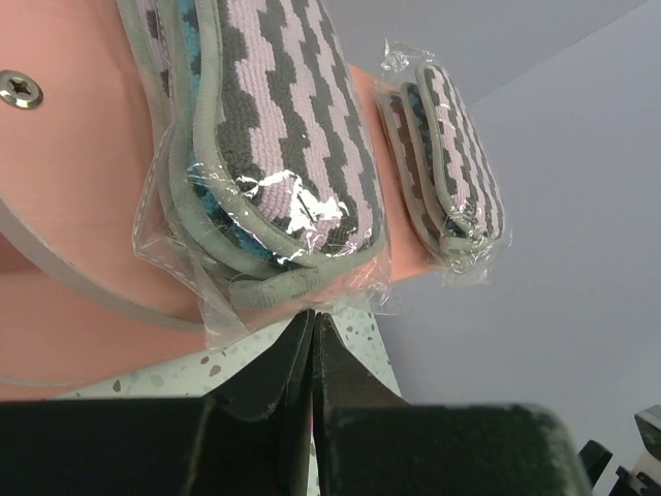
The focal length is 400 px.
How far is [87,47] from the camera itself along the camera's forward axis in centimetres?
14.6

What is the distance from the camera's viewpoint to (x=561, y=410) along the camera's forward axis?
720mm

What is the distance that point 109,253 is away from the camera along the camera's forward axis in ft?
0.42

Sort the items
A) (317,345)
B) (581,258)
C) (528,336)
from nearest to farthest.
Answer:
(317,345) < (581,258) < (528,336)

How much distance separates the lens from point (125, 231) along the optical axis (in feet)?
0.44

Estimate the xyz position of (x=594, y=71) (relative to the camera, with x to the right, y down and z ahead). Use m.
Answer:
(0.416, -0.290, 0.644)

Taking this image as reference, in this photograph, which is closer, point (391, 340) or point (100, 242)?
point (100, 242)

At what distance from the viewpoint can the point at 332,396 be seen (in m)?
0.07

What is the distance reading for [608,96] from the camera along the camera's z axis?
0.64 metres

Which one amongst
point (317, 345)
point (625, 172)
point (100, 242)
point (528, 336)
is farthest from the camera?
point (528, 336)

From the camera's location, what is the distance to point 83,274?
0.12m

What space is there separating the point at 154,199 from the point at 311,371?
83 millimetres

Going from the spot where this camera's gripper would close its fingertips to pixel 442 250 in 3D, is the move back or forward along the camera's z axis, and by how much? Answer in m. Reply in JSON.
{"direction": "forward", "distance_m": 0.146}

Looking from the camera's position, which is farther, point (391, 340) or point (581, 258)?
point (391, 340)

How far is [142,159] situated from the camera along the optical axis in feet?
0.48

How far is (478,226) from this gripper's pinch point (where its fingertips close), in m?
0.18

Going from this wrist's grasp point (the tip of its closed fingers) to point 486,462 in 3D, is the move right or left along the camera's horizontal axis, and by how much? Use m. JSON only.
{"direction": "right", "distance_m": 0.020}

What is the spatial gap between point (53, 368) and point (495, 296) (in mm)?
710

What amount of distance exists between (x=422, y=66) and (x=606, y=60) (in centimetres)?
51.2

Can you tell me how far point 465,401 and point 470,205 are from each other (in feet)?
2.17

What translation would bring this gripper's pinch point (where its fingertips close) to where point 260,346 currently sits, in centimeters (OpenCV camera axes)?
(-11.0, 12.2, 47.2)

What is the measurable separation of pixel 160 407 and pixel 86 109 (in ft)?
0.46

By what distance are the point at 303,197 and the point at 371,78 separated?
0.24 m

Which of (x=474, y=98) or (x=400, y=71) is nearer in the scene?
(x=400, y=71)

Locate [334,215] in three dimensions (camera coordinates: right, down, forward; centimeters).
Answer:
(-0.1, -1.3, 14.7)

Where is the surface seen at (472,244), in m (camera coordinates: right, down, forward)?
(0.096, -0.005, 0.287)

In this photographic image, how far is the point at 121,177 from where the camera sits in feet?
0.46
